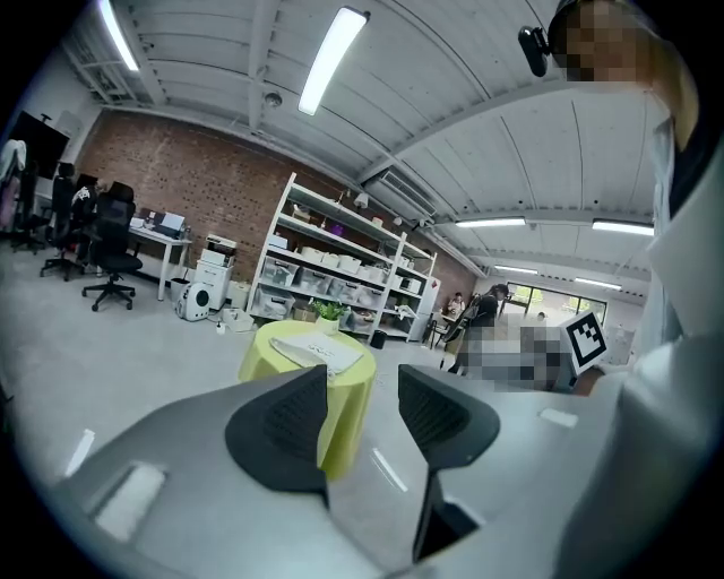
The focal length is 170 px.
Query: What distance is the spot at (308, 269) from the camera at (meters)? Round it.
Result: 2.2
Query: Quick one: how much further out is the spot at (441, 234) than the spot at (238, 322) (meters)? Round it.
Result: 2.6
Query: What is the distance between the camera and the spot at (338, 337) (meters)? Round it.
Result: 0.8
Query: Estimate depth: the spot at (368, 345). Measure in meters. Round it.
Result: 2.7
Query: What distance is there between the spot at (368, 345) and the spot at (468, 164) (meters)? Round it.
Result: 3.1
Query: camera distance: the spot at (342, 352) less than the spot at (468, 164)? Yes or no?
Result: yes
